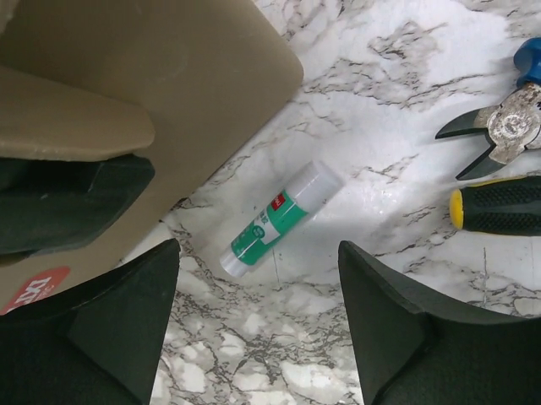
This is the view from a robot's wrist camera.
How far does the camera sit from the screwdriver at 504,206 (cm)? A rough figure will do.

13 cm

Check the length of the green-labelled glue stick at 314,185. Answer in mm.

82 mm

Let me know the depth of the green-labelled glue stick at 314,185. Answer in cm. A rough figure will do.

18 cm

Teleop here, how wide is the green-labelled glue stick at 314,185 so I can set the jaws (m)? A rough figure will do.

0.02 m

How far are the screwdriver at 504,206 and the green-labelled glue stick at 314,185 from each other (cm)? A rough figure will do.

8 cm

